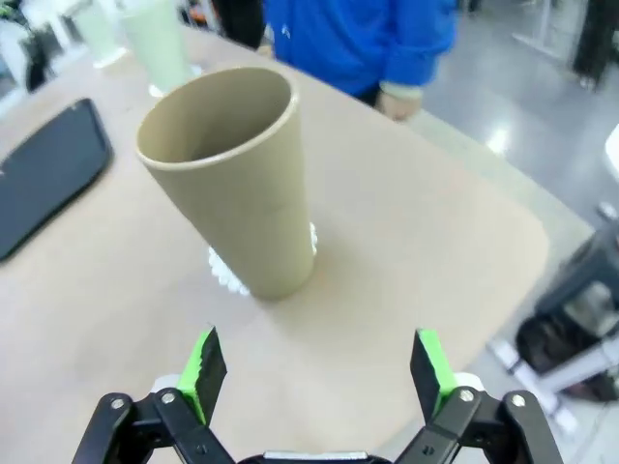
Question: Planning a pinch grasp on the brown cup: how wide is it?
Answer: I'd put it at 7.6 cm.

